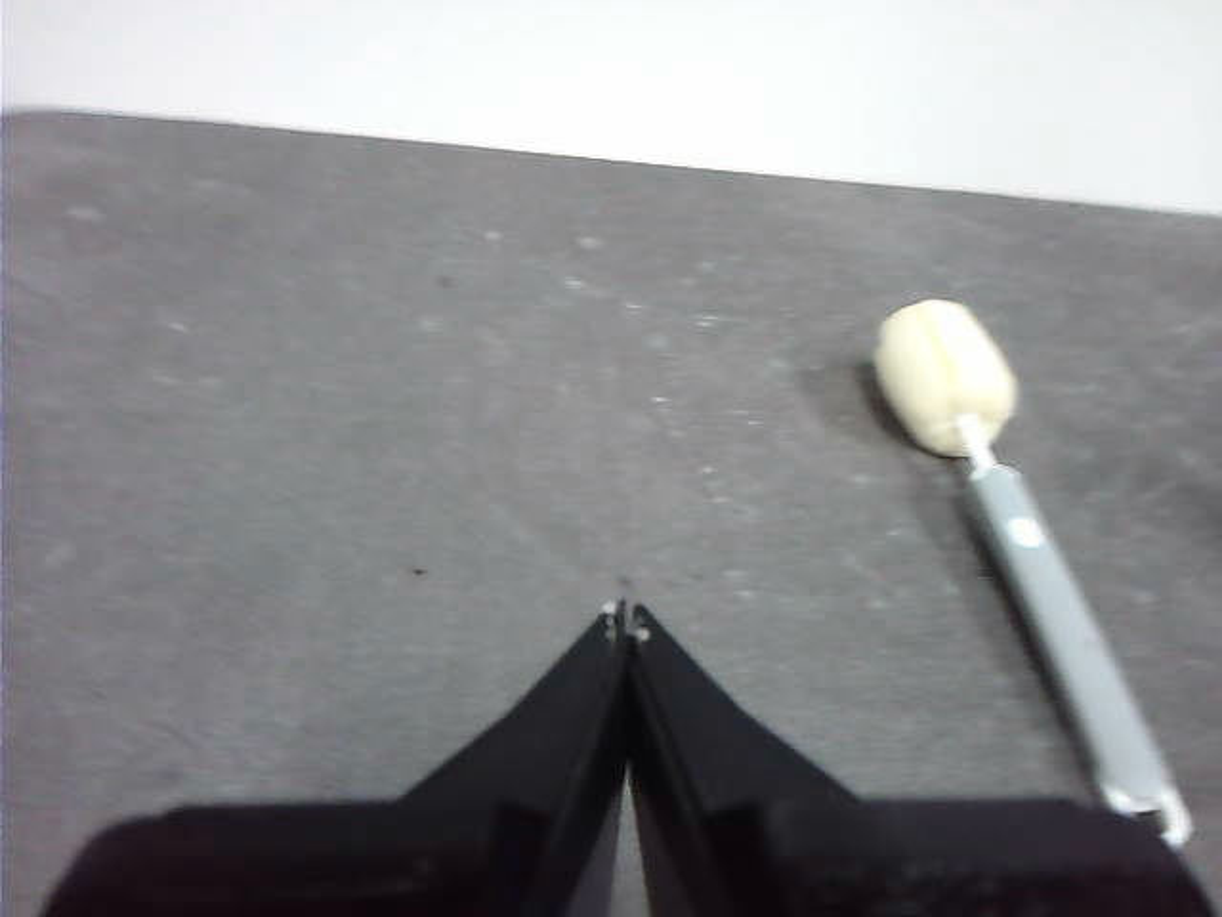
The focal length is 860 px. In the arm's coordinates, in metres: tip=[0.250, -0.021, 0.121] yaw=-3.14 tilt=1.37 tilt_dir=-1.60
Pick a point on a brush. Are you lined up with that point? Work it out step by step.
Brush: at (1032, 574)
Where the gripper would land if it went straight down: below the picture
Offset right in the picture ≈ 0.165 m
Offset up in the picture ≈ 0.154 m
Picture right, in the arm's axes = (cos(yaw), sin(yaw)) = (cos(-3.14), sin(-3.14)) = (-1.000, -0.002)
Picture up, in the arm's axes = (-sin(yaw), cos(yaw)) = (0.002, -1.000)
Move = offset right × picture right + offset up × picture up = 0.165 × (-1.000, -0.002) + 0.154 × (0.002, -1.000) = (-0.165, -0.154) m
Target = tip + move = (0.250, -0.021) + (-0.165, -0.154) = (0.085, -0.175) m
Length of the move = √((-0.165)² + (-0.154)²) = 0.226 m
Lined up (within 0.02 m)? 0.226 ≥ 0.02, so no
